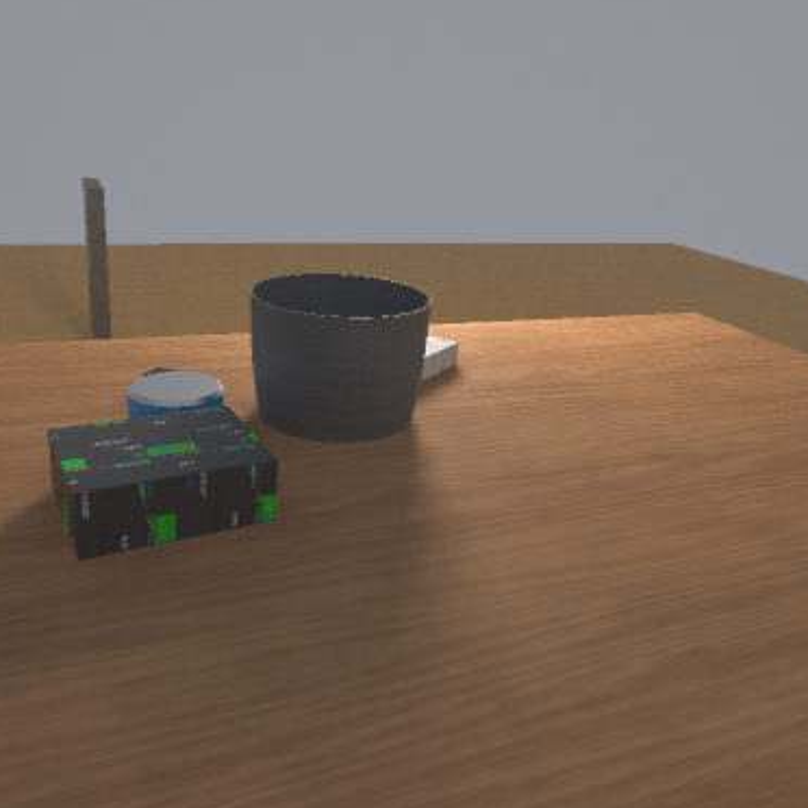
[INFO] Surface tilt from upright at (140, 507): 0 degrees
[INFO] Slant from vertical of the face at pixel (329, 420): 8 degrees
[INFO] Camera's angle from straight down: 69 degrees
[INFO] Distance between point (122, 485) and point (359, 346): 24.1 cm
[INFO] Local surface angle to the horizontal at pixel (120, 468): 0 degrees
